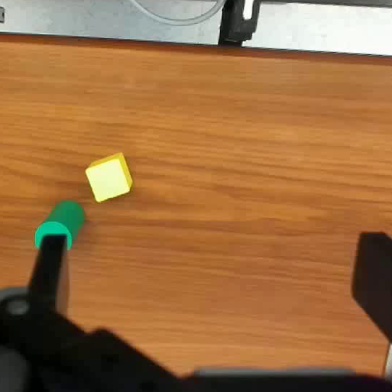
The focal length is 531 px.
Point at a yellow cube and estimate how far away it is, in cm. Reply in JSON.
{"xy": [108, 177], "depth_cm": 42.7}
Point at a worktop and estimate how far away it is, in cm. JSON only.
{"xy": [254, 142], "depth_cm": 43.4}
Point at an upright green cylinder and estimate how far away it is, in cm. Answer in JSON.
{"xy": [65, 217], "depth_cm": 42.6}
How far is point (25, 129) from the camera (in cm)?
45.6
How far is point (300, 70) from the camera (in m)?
0.412
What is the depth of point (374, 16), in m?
1.047
